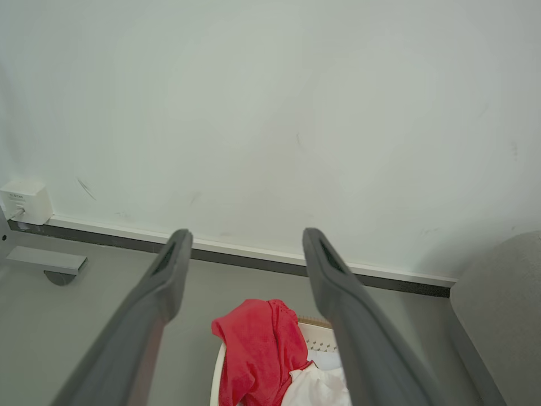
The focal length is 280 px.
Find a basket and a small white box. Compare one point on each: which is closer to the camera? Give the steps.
Basket: pixel (316, 331), depth ≈ 49.1 cm
Small white box: pixel (23, 193), depth ≈ 63.6 cm
Comparison: 49.1 < 63.6
Closer: basket
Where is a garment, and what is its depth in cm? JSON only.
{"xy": [259, 331], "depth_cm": 44.1}
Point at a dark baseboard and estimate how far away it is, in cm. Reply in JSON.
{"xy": [71, 234], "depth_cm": 74.7}
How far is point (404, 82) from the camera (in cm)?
48.6
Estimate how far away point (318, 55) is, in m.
0.474
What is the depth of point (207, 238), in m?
0.732
